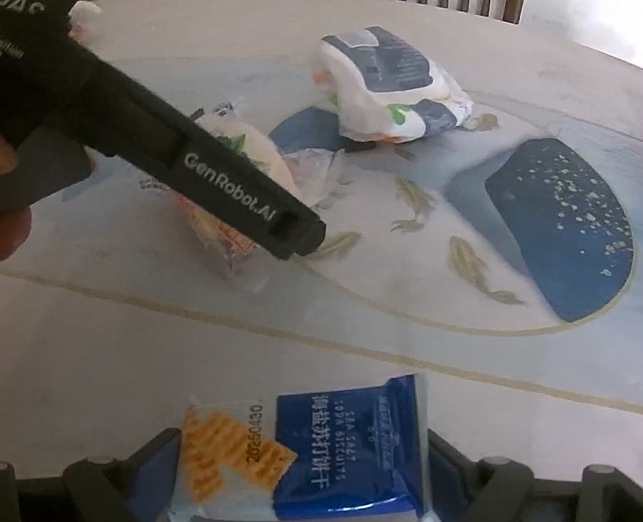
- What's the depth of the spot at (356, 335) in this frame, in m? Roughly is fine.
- 0.20 metres from the camera.
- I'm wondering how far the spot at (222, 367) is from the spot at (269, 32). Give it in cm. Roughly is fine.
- My estimate is 42 centimetres.
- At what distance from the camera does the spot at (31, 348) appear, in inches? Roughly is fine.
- It's about 8 inches away.
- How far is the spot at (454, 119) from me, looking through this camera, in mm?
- About 317 millimetres.
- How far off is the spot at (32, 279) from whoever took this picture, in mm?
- The camera is 225 millimetres from the spot at (32, 279).
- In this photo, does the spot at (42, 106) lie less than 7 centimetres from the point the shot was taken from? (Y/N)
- N.
